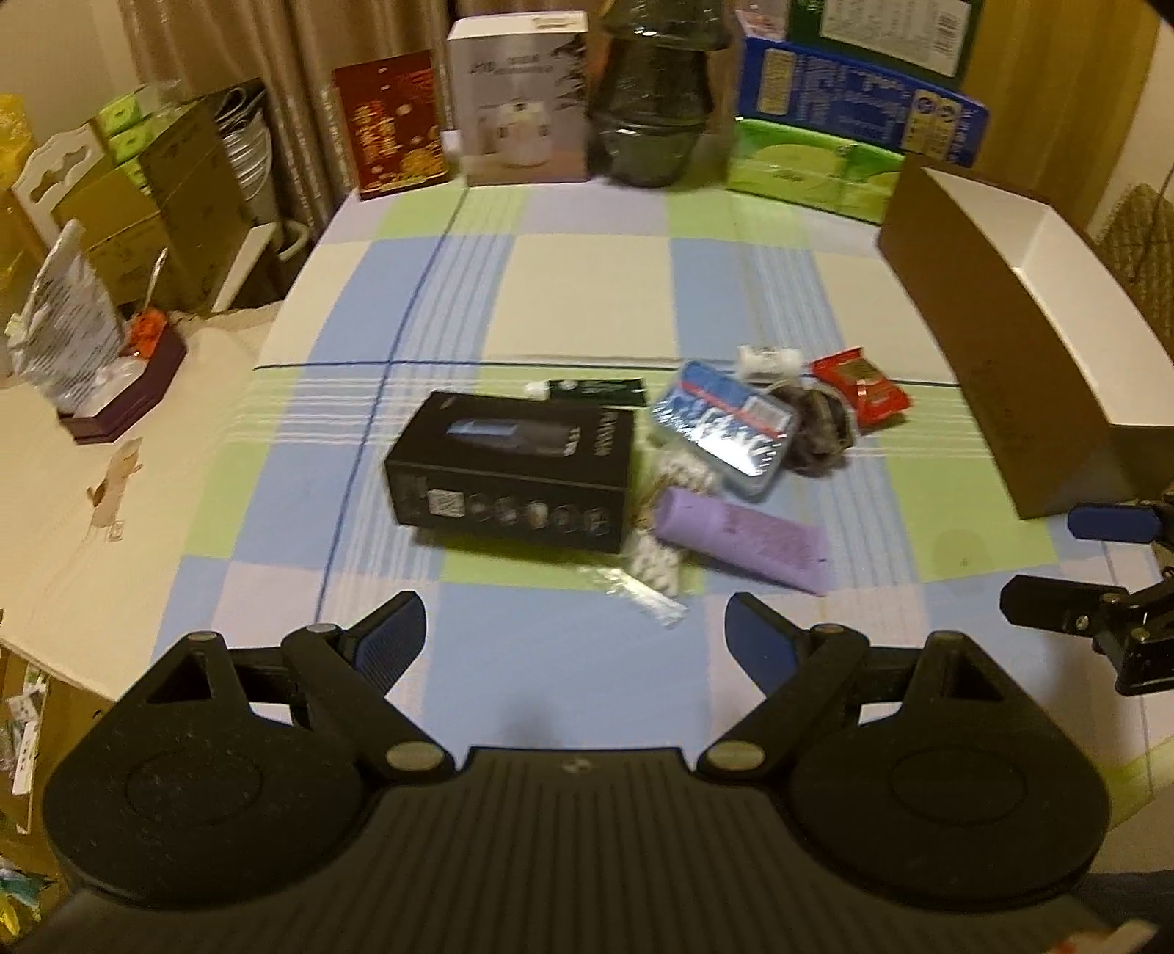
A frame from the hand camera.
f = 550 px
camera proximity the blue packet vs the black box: The black box.
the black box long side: 12.5 centimeters.
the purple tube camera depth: 28.0 centimeters.
